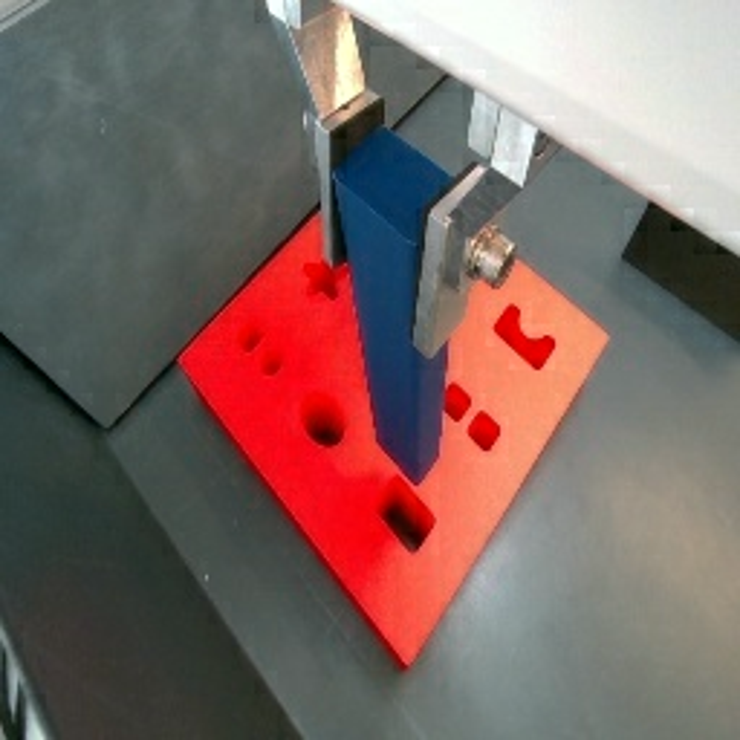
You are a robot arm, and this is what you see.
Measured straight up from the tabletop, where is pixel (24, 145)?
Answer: around 12.3cm
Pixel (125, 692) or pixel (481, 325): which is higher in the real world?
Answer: pixel (125, 692)
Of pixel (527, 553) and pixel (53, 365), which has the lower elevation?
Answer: pixel (527, 553)
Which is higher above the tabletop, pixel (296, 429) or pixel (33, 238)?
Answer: pixel (33, 238)
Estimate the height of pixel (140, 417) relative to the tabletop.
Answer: around 0.0cm
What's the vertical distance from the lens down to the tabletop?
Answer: around 33.3cm
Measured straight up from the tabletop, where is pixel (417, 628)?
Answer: around 4.9cm
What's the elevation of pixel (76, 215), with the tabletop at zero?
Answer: around 8.9cm
